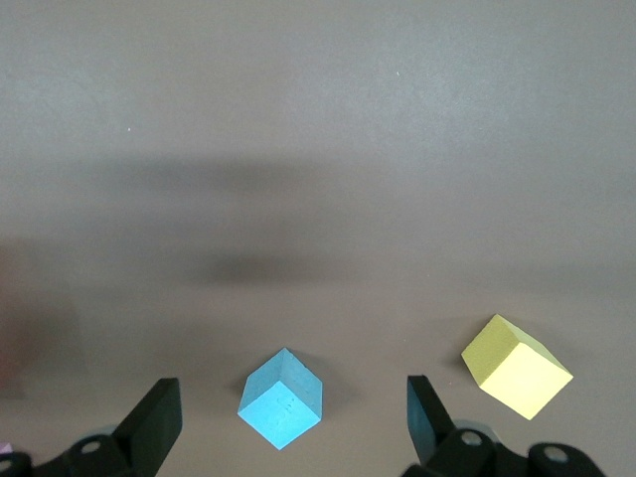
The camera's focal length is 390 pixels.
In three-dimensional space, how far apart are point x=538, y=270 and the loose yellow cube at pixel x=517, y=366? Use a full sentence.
In the real scene, point x=538, y=270 and the loose yellow cube at pixel x=517, y=366 are separated by 9.9 centimeters, point to point.
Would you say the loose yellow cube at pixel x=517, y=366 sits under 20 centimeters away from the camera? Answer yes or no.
no
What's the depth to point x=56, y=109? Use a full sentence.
The camera is separated from point x=56, y=109 by 35.9 centimeters.
